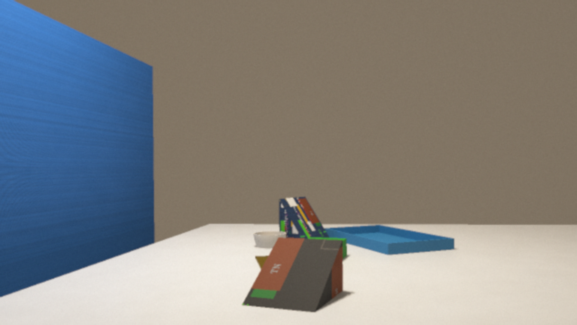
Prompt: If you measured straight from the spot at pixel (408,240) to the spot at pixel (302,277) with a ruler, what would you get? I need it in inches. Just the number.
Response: 18.9

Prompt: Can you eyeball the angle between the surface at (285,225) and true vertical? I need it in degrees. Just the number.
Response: 0

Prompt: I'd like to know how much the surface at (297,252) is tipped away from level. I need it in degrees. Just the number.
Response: 31

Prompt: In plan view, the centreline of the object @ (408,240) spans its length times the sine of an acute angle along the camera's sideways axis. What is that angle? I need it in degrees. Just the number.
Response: 21

